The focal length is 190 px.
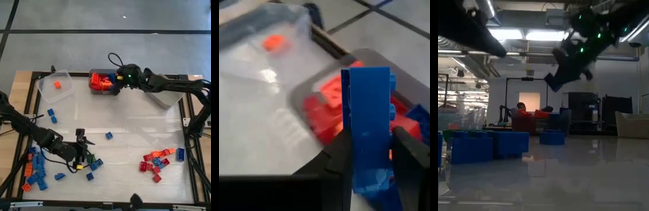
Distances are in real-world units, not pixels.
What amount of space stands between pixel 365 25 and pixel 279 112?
5.300 feet

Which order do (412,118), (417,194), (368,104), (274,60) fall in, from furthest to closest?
(274,60)
(412,118)
(368,104)
(417,194)

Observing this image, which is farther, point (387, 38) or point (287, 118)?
point (387, 38)

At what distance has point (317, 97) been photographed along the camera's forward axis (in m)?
0.242

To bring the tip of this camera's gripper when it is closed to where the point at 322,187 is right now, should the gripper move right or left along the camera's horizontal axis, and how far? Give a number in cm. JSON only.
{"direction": "left", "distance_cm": 2.6}

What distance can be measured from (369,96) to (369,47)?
1549mm

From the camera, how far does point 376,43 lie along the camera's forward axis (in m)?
1.534

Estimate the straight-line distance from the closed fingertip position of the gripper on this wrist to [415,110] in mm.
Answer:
151

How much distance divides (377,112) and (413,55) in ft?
4.915

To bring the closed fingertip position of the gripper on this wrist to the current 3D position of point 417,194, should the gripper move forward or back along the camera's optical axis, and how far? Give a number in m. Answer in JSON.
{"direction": "back", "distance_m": 0.042}

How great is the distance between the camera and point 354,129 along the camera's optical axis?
0.296 feet

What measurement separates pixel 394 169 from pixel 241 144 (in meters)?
0.278

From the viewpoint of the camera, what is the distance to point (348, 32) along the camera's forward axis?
1688mm

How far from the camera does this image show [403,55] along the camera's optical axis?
140.1cm

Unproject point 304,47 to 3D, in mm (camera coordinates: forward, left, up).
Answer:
(418, 42, 124)

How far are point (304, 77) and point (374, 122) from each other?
11.60 inches

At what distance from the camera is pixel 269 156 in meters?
0.292

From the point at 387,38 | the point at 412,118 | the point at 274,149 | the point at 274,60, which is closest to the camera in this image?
the point at 412,118

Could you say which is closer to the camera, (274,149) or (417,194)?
(417,194)

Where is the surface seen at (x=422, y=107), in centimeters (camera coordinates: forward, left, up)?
(22.2, -12.1, -0.2)

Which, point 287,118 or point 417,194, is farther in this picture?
point 287,118

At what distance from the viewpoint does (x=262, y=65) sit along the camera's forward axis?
406mm

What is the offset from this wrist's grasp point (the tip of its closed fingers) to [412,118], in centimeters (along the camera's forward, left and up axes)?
(11.8, -8.4, 0.2)

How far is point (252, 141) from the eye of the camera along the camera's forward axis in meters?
0.312

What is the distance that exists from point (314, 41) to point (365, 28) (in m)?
1.417

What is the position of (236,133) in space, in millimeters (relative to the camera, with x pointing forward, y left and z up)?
(327, 140, -46)

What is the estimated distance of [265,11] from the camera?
478 mm
